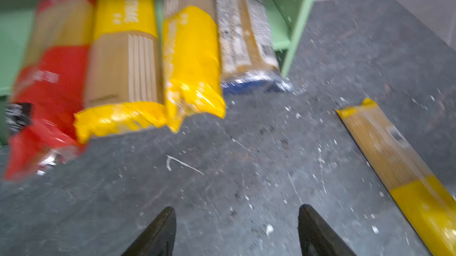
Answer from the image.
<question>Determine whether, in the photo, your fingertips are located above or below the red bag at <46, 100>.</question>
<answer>In the photo, the fingertips are below the red bag at <46, 100>.</answer>
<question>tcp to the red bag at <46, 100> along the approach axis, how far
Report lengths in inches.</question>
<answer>Roughly 3.6 inches.</answer>
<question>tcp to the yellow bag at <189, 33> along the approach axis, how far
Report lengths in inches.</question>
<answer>Roughly 6.6 inches.</answer>
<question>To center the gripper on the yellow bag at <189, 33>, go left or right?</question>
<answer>Looks like left.</answer>
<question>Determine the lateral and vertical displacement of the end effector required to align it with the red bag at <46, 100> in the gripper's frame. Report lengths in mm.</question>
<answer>It's 174 millimetres to the left and 26 millimetres up.</answer>
